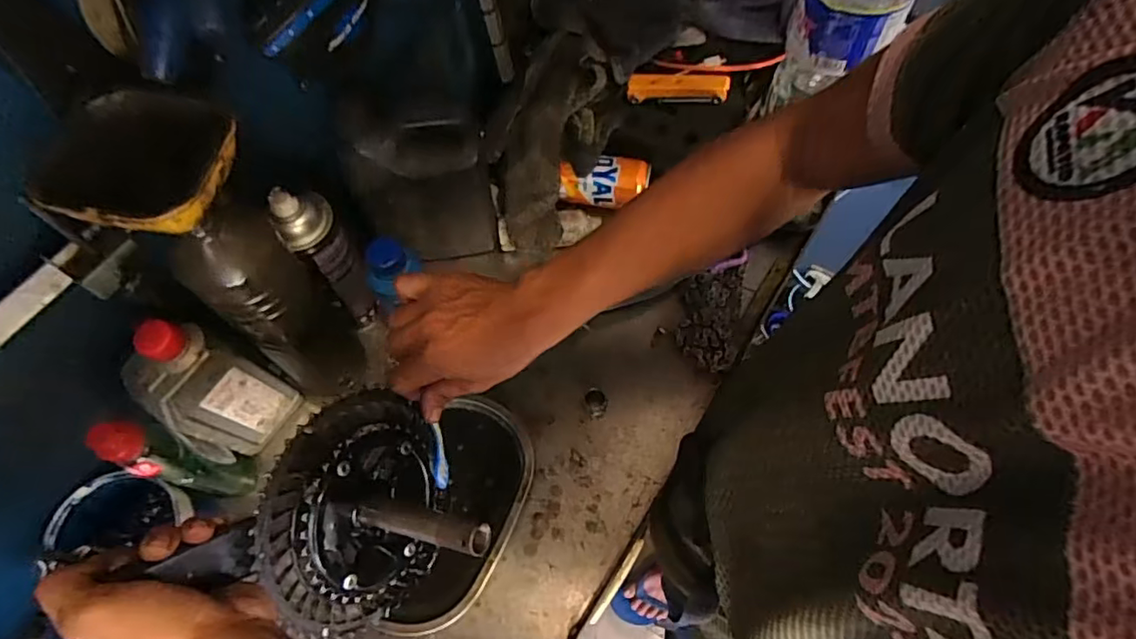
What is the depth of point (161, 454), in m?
0.48
